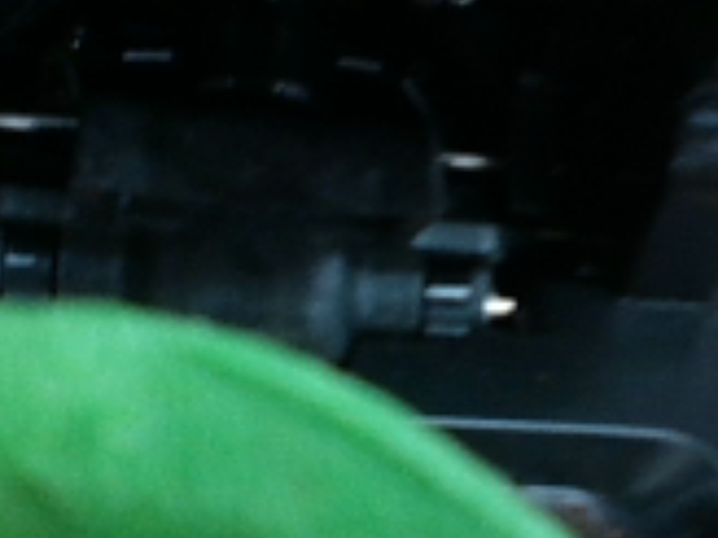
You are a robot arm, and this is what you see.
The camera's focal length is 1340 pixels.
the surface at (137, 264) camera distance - 13.6 centimetres
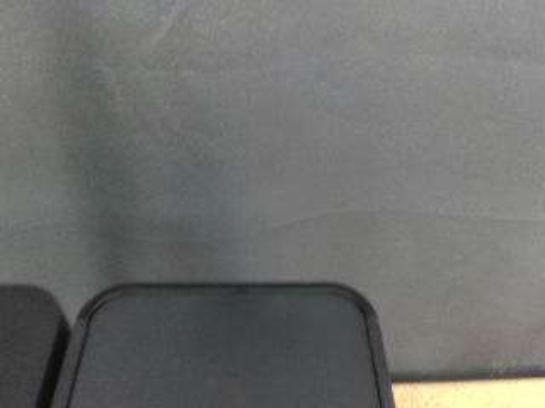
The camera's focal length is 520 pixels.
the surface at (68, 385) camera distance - 18.4 centimetres
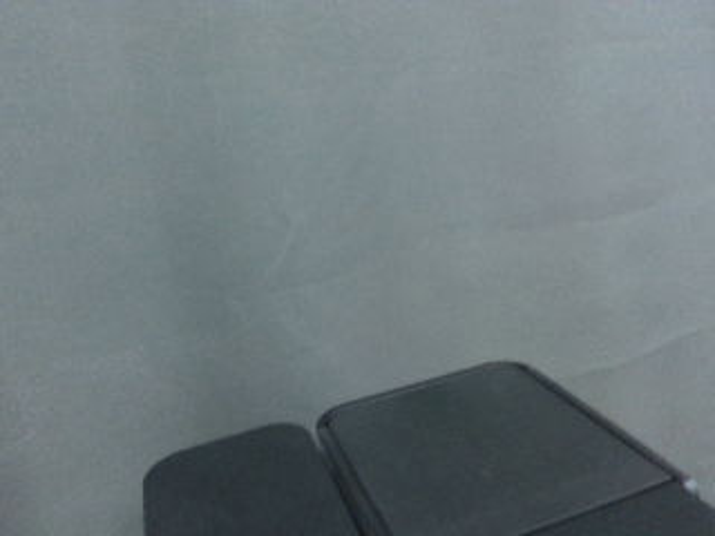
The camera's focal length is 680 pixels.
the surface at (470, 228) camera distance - 53.7 centimetres
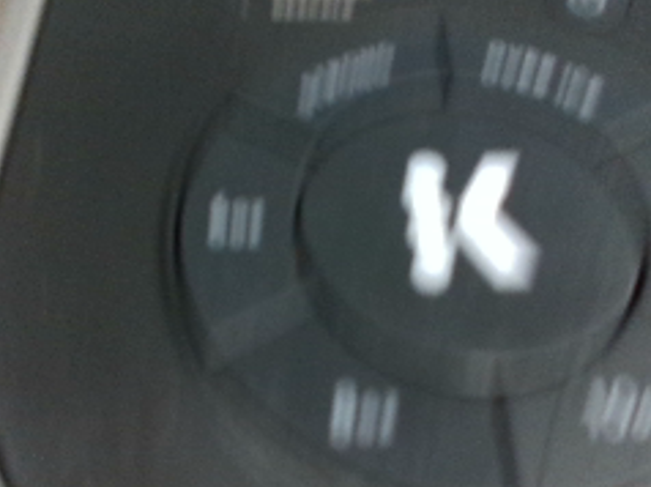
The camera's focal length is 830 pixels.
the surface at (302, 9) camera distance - 11.8 centimetres
